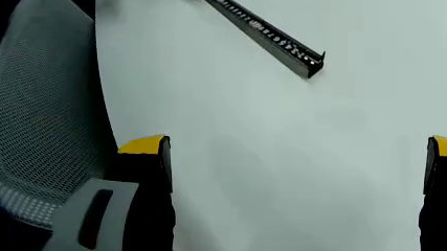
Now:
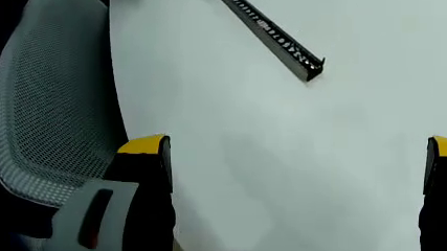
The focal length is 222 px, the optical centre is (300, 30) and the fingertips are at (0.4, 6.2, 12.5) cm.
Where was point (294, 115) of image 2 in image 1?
[297, 114]
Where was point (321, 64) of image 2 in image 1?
[321, 59]
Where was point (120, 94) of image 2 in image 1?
[109, 104]
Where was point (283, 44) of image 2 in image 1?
[278, 42]
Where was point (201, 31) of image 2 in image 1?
[191, 37]
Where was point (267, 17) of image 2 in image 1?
[259, 17]
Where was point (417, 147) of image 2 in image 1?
[418, 144]
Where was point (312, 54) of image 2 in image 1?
[311, 50]
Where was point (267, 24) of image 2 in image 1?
[260, 24]
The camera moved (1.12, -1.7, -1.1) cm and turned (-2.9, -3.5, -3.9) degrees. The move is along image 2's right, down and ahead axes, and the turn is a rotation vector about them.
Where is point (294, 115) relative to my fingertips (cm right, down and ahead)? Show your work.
Same point in image 1: (297, 114)
Lens distortion: small
Corrected for the turn = (297, 114) rotated by (2.9, 3.5, 3.9) degrees = (305, 101)
Disparity in y = 101 - 115 = -14 px
Pixels from centre = 101 - 30 = 71 px
Depth = (focal length * move down - pixels from centre * move ahead) / disparity = (222 * (-1.7) - 71 * (-1.1)) / (-14) = (-377.4 - (-78.1)) / (-14) = -299.3 / (-14) = 21.4 cm
Right of the camera ~ -0.6 cm
Down from the camera ~ 8.7 cm
From the fingertips = (right, down, depth) - fingertips = (-0.6, 8.7, 21.4) - (0.4, 6.2, 12.5) = (-1.0, 2.5, 8.9) cm
Between the fingers? no
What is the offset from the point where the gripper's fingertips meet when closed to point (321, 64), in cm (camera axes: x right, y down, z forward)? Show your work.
Same point in image 1: (321, 59)
Lens distortion: small
Corrected for the turn = (321, 59) rotated by (2.9, 3.5, 3.9) degrees = (333, 50)
Disparity in y = 50 - 64 = -14 px
Pixels from centre = 50 - 30 = 20 px
Depth = (focal length * move down - pixels from centre * move ahead) / disparity = (222 * (-1.7) - 20 * (-1.1)) / (-14) = (-377.4 - (-22)) / (-14) = -355.4 / (-14) = 25.4 cm
Right of the camera = (x - centre x) * depth / focal length = (321 - 300) * 25.4 / 222 = 2.4 cm
Down from the camera = (y - centre y) * depth / focal length = (64 - 30) * 25.4 / 222 = 3.9 cm
From the fingertips = (right, down, depth) - fingertips = (2.4, 3.9, 25.4) - (0.4, 6.2, 12.5) = (2.0, -2.3, 12.9) cm
Between the fingers? no
